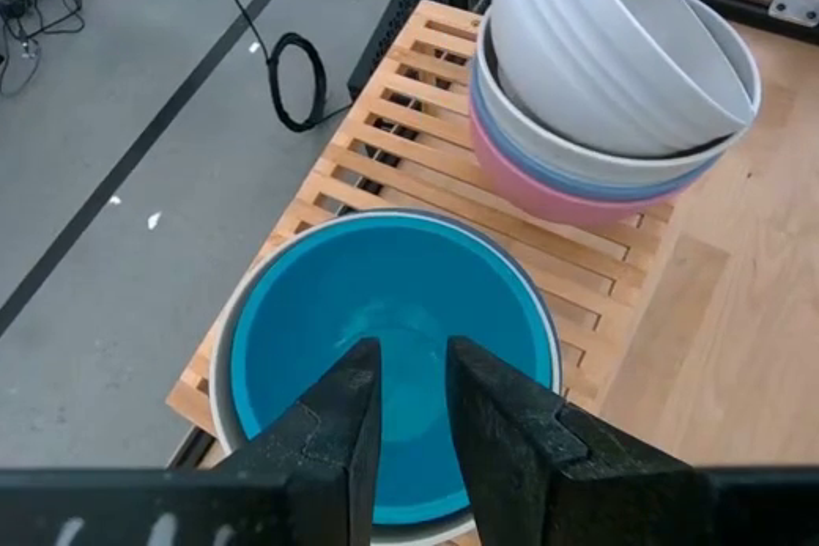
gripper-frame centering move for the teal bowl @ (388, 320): Left 4 millimetres / down 74 millimetres
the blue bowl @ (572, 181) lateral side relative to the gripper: Right
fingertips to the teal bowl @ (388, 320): 187 millimetres
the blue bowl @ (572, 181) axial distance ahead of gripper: 174 millimetres
